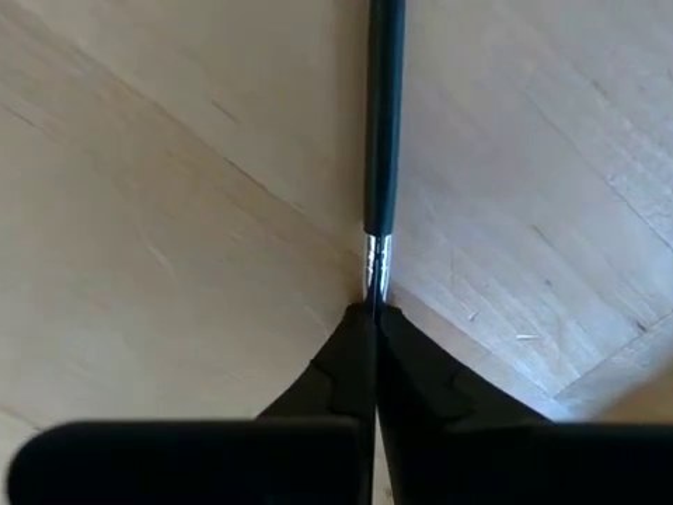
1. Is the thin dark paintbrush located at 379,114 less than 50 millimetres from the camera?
no
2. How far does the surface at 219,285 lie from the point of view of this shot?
100 millimetres
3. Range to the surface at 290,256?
98 millimetres
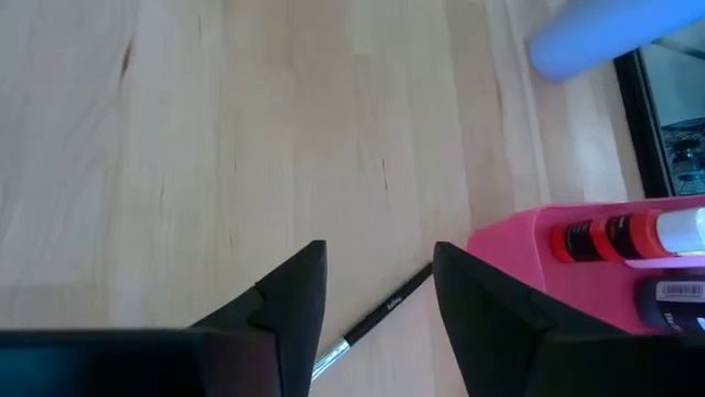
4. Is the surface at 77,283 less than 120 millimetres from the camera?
no
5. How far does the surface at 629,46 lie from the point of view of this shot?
295 millimetres
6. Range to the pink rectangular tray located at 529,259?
209 millimetres
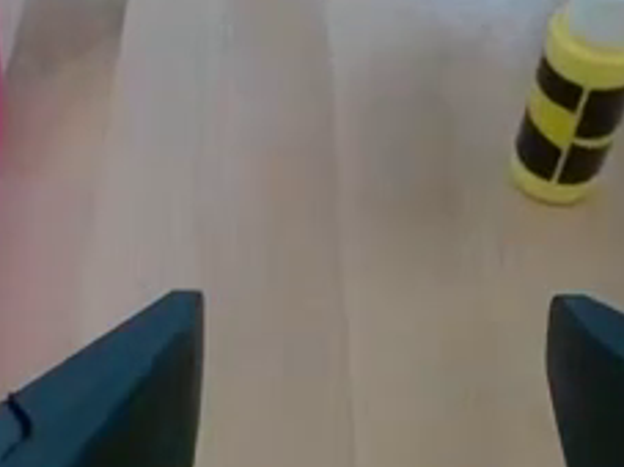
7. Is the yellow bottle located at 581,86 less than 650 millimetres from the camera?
yes
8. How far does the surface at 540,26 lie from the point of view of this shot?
406 millimetres
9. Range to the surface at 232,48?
392 millimetres
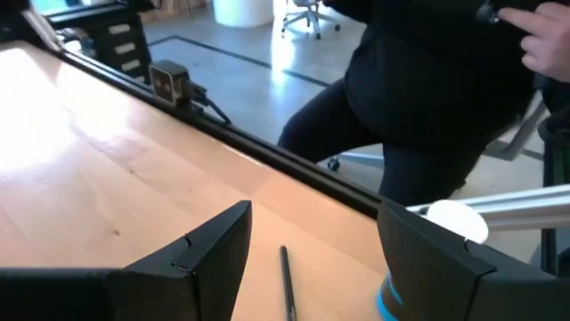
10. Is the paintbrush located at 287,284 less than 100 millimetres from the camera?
no
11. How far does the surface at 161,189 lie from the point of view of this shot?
280 millimetres
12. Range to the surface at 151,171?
299 millimetres
